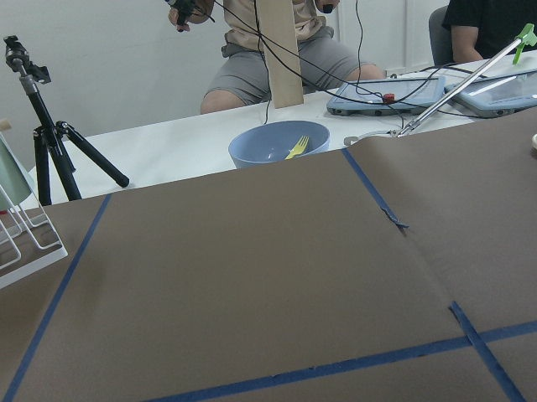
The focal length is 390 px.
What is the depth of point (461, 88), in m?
0.967
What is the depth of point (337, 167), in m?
0.597
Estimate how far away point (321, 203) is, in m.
0.523
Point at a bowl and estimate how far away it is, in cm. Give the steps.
Location: (267, 142)
Opposite edges: (228, 151), (328, 131)
Apparent size = sqrt((328 - 228)^2 + (151 - 131)^2) = 102 px
Real size: about 19.5 cm
Depth = focal length * real size / apparent size = 390 * 19.5 / 102 = 74.6 cm
